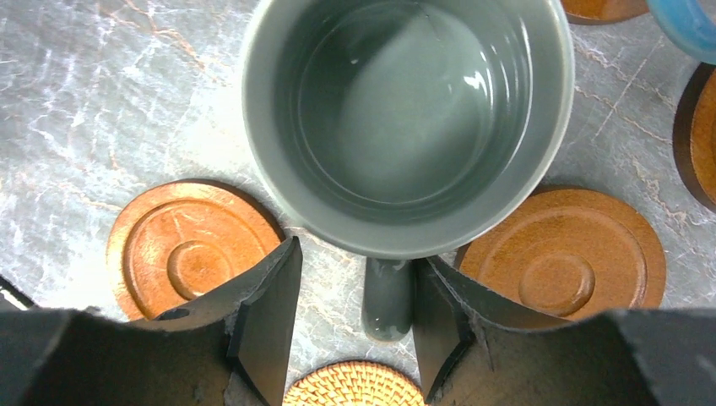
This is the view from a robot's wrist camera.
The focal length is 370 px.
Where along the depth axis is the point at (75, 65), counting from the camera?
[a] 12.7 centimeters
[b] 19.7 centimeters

[b]

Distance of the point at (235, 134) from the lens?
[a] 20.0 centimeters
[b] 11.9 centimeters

[a]

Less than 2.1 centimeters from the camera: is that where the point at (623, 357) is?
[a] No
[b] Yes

[a]

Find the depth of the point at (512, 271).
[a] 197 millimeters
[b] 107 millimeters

[a]

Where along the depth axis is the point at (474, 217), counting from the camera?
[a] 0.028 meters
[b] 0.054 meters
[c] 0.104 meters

[c]

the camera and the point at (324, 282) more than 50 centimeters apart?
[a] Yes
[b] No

[b]

